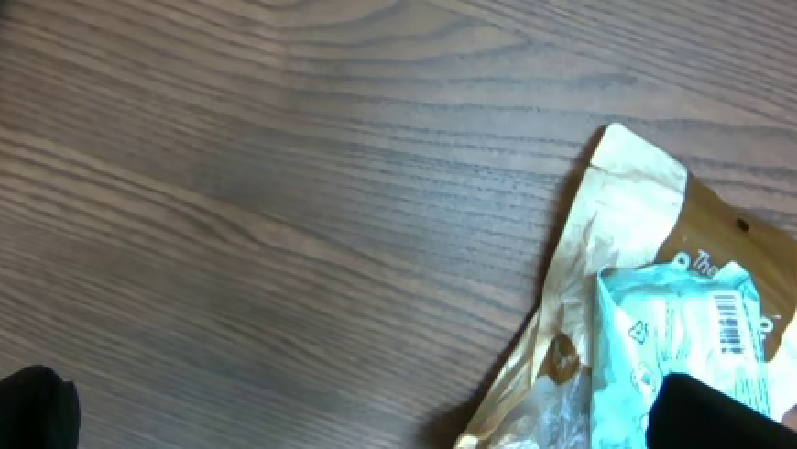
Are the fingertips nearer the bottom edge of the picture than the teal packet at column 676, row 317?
yes
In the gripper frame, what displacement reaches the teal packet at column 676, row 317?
5.2 inches right, 3.1 inches down, 4.8 inches forward
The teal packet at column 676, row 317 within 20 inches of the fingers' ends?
yes
